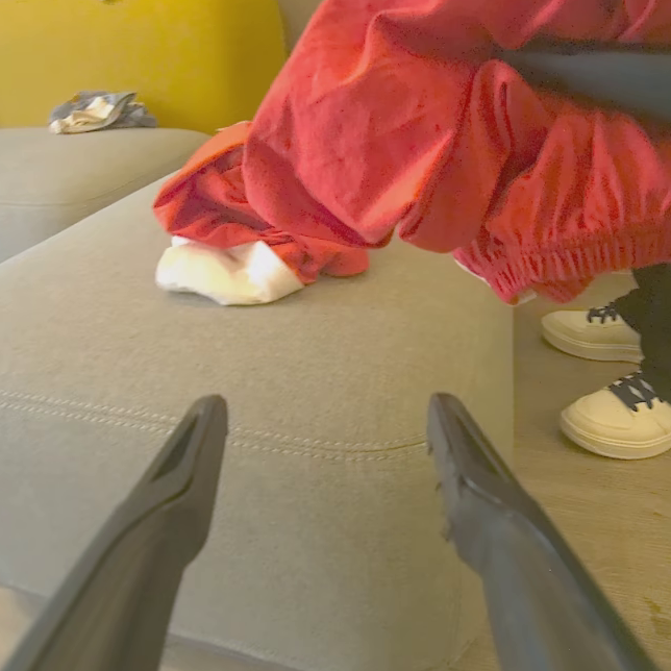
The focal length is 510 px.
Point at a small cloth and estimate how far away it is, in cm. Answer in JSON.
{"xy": [97, 109], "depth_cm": 105.6}
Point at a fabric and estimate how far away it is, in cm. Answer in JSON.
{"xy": [32, 386], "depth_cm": 37.0}
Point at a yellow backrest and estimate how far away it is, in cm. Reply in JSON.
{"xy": [18, 47], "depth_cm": 120.0}
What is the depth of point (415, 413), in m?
0.331
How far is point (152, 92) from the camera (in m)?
1.176
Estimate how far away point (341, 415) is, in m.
0.325
